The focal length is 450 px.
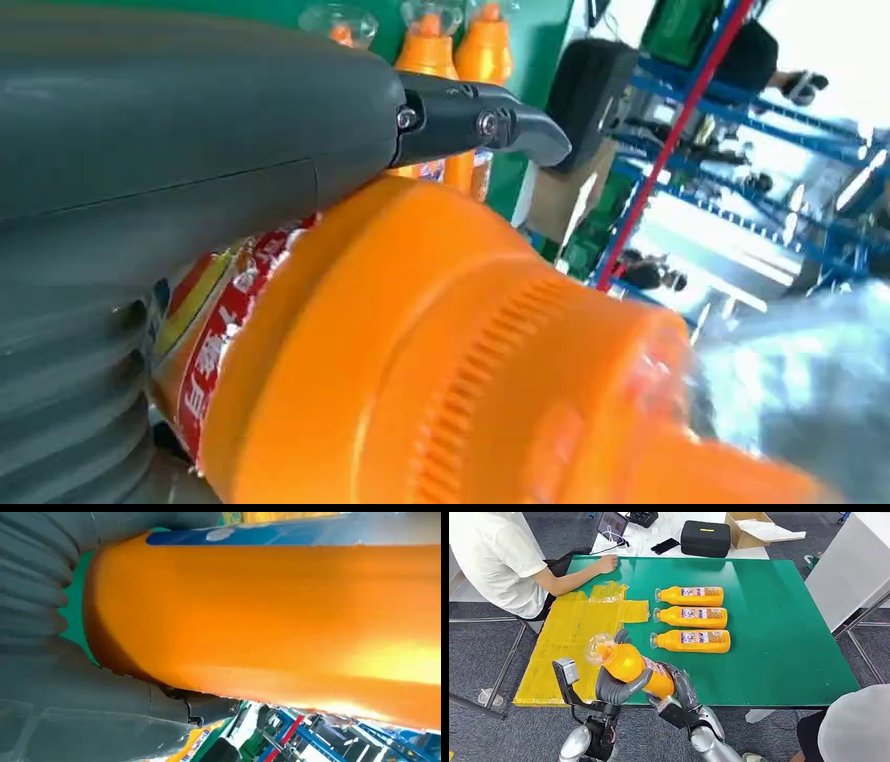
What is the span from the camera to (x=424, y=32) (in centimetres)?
43.2
